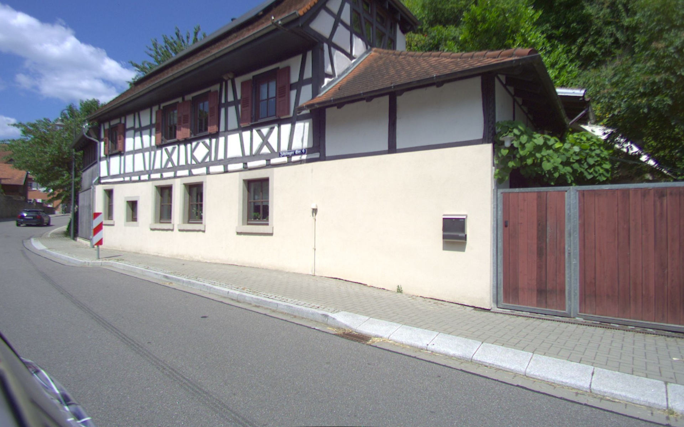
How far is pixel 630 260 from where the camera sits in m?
4.82

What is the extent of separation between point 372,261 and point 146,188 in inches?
352

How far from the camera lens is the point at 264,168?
9140 millimetres

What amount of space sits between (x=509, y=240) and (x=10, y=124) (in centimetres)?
2479

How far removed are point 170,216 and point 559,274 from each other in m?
10.9

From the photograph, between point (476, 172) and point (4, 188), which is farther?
point (4, 188)

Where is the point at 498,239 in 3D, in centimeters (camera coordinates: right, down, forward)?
(263, 43, 577)

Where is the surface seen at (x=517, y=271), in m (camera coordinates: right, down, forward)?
(2.87, 0.92, 5.62)

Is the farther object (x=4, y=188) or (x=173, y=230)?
(x=4, y=188)

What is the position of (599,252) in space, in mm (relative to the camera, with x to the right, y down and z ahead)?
(3713, 546, 5020)

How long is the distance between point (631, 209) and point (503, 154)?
1.87 metres

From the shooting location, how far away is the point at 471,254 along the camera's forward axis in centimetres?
586

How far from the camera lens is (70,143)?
20311 mm

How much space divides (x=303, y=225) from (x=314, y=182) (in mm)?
978

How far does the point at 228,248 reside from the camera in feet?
31.2

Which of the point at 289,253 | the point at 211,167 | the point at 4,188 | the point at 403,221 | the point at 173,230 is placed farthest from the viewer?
the point at 4,188

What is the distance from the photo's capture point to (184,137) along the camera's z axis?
1107cm

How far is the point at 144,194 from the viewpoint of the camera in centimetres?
1212

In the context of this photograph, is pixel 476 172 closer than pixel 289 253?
Yes

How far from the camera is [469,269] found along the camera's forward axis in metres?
5.87

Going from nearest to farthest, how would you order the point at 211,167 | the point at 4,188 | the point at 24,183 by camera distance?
the point at 211,167 < the point at 4,188 < the point at 24,183

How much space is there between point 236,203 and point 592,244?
7.70 metres

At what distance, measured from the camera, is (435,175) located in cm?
628
